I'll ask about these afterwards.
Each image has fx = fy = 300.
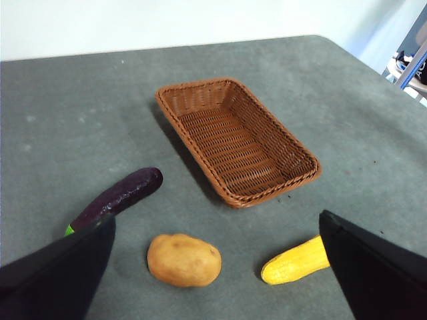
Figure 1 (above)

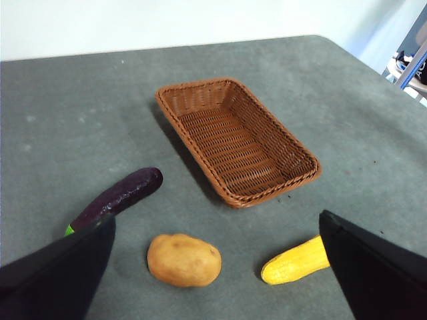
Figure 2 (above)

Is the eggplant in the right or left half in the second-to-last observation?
left
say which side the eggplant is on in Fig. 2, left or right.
left
